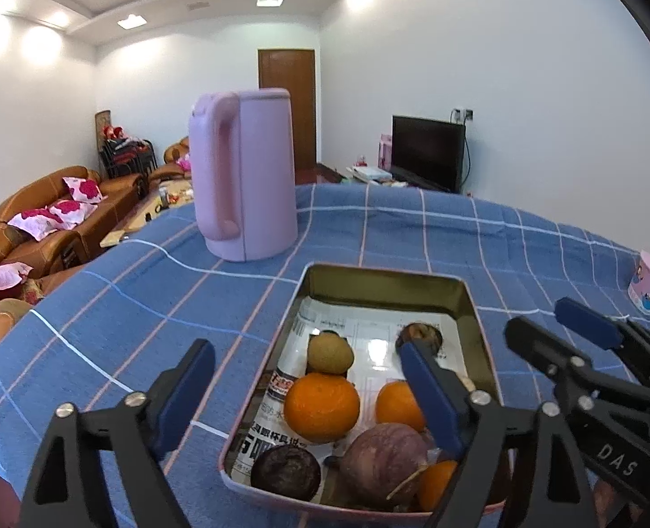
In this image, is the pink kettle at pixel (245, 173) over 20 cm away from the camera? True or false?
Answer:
true
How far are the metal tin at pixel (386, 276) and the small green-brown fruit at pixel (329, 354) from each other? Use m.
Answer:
About 0.111 m.
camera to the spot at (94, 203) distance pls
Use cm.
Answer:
I'd say 191.5 cm.
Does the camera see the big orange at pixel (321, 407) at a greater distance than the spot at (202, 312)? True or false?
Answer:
false
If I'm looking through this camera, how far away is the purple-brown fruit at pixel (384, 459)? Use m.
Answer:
Around 0.099 m.
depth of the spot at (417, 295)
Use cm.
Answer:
It's 25.2 cm away.
